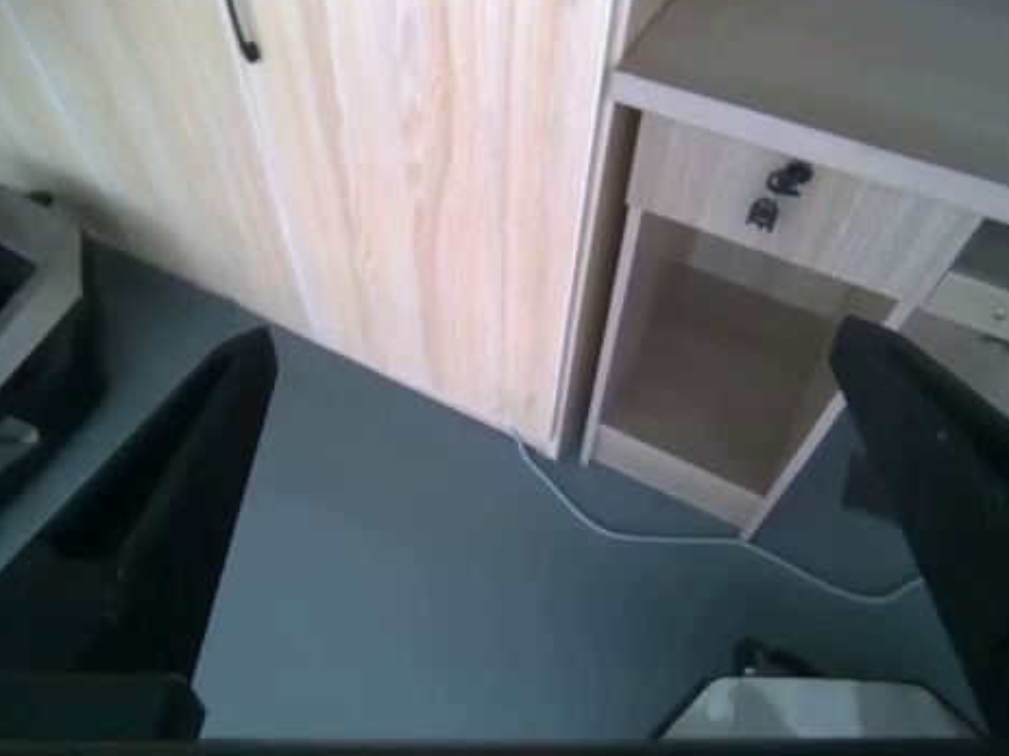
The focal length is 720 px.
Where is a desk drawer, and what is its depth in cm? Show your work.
Position in the image: (868, 234)
Edge pixels: (635, 161), (950, 261)
Apparent size = √((950 - 635)² + (261 - 161)²) = 330 px
Real size ≈ 29.7 cm
Distance = focal length · real size / apparent size = 720 · 29.7 / 330 = 64.8 cm
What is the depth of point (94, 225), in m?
1.348
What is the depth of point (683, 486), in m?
1.127
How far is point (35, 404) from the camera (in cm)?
106.8
